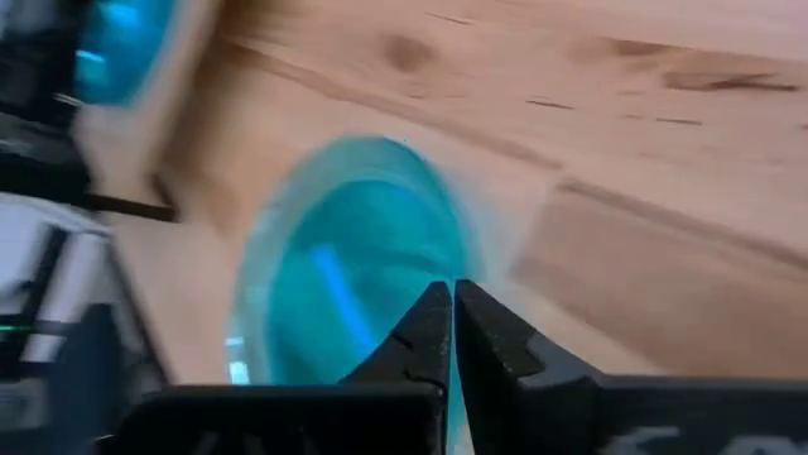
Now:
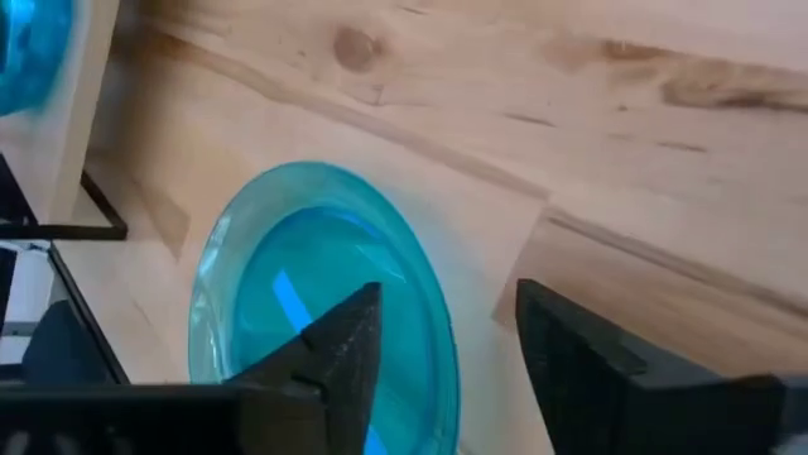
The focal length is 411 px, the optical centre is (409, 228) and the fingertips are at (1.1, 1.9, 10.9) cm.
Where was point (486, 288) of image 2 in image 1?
[508, 247]
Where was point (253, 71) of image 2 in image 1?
[312, 74]
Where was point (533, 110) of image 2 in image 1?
[554, 97]
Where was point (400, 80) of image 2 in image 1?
[444, 77]
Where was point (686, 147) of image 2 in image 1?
[683, 122]
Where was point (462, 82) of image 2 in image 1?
[497, 77]
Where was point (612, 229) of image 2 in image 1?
[618, 192]
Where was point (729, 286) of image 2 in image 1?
[720, 236]
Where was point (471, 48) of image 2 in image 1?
[507, 50]
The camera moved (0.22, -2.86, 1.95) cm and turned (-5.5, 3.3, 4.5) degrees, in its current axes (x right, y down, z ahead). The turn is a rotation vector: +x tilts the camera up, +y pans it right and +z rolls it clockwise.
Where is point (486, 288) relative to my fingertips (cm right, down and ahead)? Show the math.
Match in image 1: (508, 247)
Lens distortion: small
Without the rotation = (508, 247) rotated by (5.5, -3.3, -4.5) degrees = (483, 201)
Shift in y = 201 - 288 = -87 px
Pixels from centre = 201 - 228 = -27 px
Depth = (focal length × move down - pixels from centre × move ahead) / shift = (411 × (-2.86) - (-27) × 1.95) / (-87) = (-1175.46 - (-52.65)) / (-87) = -1122.81 / (-87) = 12.9 cm
Right of the camera = (x - centre x) × depth / focal length = (486 - 409) × 12.9 / 411 = 2.4 cm
Down from the camera = (y - centre y) × depth / focal length = (288 - 228) × 12.9 / 411 = 1.9 cm
From the fingertips = (right, down, depth) - fingertips = (2.4, 1.9, 12.9) - (1.1, 1.9, 10.9) = (1.3, 0.0, 2.0) cm
Is that point where the fingertips would close? no
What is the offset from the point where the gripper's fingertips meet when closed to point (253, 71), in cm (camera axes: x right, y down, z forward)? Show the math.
Match in image 1: (312, 74)
Lens distortion: small
Without the rotation = (312, 74) rotated by (5.5, -3.3, -4.5) degrees = (268, 34)
Shift in y = 34 - 71 = -37 px
Pixels from centre = 34 - 228 = -194 px
Depth = (focal length × move down - pixels from centre × move ahead) / shift = (411 × (-2.86) - (-194) × 1.95) / (-37) = (-1175.46 - (-378.3)) / (-37) = -797.16 / (-37) = 21.5 cm
Right of the camera = (x - centre x) × depth / focal length = (253 - 409) × 21.5 / 411 = -8.2 cm
Down from the camera = (y - centre y) × depth / focal length = (71 - 228) × 21.5 / 411 = -8.2 cm
From the fingertips = (right, down, depth) - fingertips = (-8.2, -8.2, 21.5) - (1.1, 1.9, 10.9) = (-9.3, -10.1, 10.6) cm
Is that point where the fingertips would close? no
